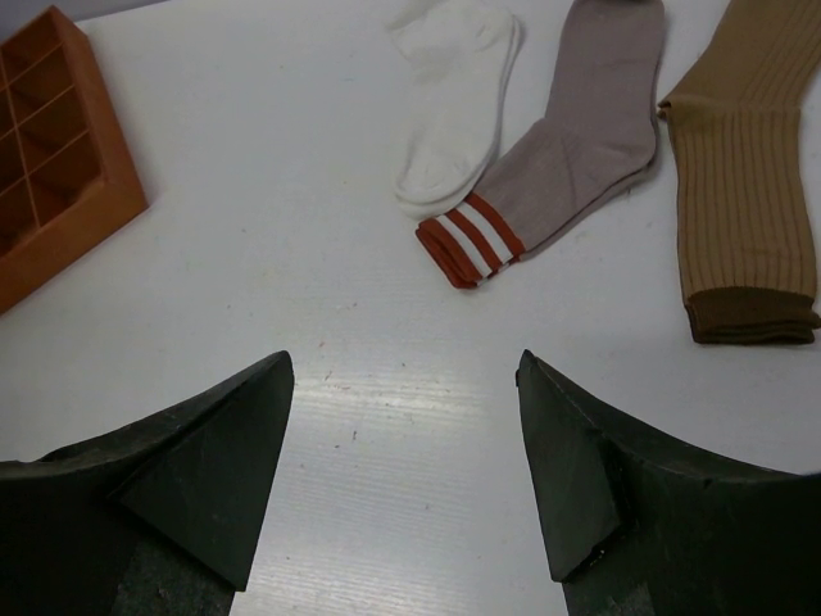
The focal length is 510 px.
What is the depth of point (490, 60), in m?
0.446
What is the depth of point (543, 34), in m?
0.443
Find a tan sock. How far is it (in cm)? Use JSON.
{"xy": [731, 114], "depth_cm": 35.5}
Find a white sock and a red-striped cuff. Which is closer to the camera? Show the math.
White sock: at (457, 44), depth ~ 46.7 cm
Red-striped cuff: at (468, 240), depth ~ 38.4 cm
Depths: 38.4 < 46.7
Closer: red-striped cuff
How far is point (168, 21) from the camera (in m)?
0.623
